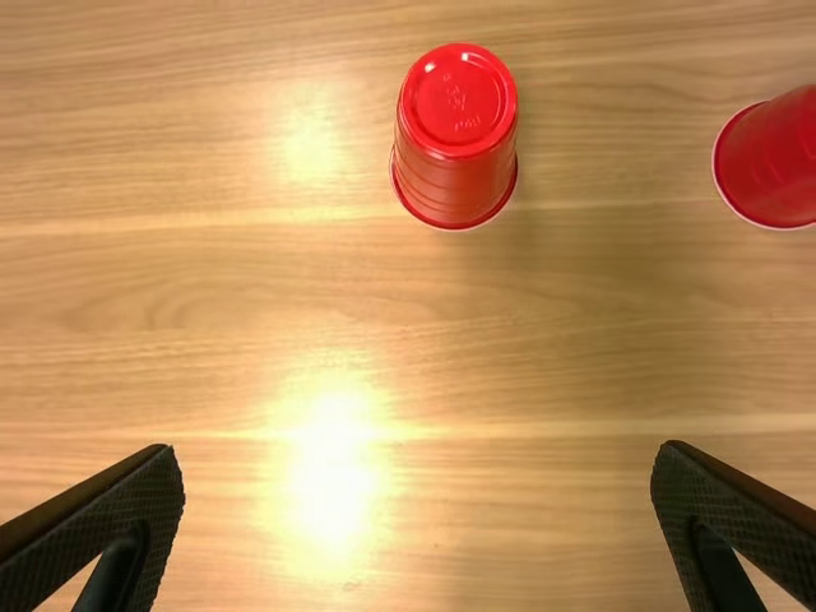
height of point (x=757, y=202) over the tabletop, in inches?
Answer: 0.7 inches
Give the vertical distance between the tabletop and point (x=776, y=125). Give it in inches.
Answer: 2.0 inches
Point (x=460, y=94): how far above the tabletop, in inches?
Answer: 4.4 inches
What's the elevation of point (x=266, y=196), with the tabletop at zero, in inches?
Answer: 0.0 inches
